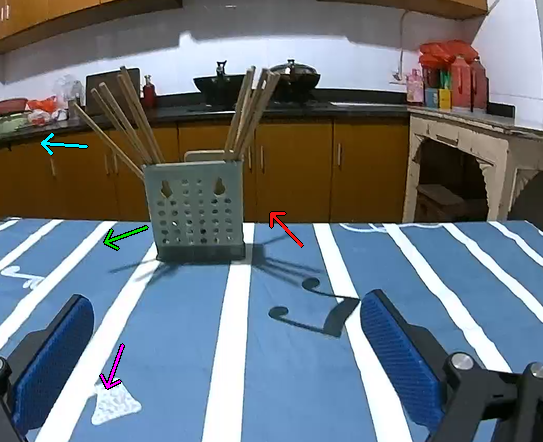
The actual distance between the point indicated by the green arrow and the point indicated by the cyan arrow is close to 150.3 centimetres.
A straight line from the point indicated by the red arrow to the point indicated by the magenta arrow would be 146.9 centimetres long.
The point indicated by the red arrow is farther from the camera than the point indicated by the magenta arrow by 145.0 centimetres.
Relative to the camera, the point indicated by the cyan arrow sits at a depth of 147.7 centimetres.
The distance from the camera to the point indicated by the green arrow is 49.5 centimetres.
